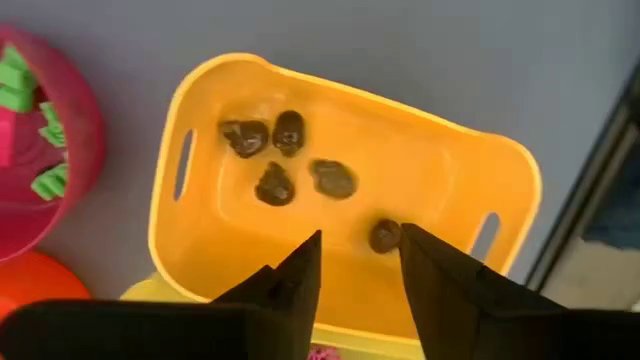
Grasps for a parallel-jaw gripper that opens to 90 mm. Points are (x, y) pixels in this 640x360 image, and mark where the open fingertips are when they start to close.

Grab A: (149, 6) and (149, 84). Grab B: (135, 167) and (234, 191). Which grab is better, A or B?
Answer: B

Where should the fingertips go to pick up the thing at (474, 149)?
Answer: [[352, 130], [368, 71]]

